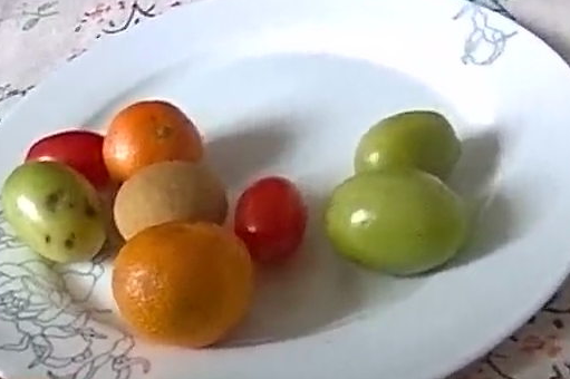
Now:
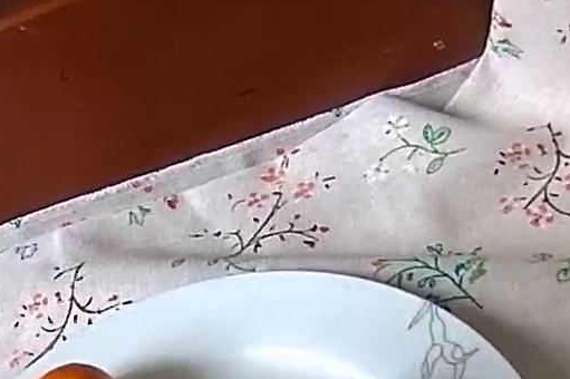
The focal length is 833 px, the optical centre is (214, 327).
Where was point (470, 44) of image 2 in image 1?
out of view
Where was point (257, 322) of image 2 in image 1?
[313, 15]
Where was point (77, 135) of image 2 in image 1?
out of view
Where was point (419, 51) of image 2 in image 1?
out of view
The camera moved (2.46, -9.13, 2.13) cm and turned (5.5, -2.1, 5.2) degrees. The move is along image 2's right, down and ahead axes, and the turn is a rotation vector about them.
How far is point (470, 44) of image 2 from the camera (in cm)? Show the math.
Match in image 1: out of view, so can't triangulate
Depth ≈ 33.3 cm
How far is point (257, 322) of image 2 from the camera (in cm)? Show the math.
Match in image 1: (313, 15)
Lens distortion: too large to triangulate
Depth ≈ 28.6 cm
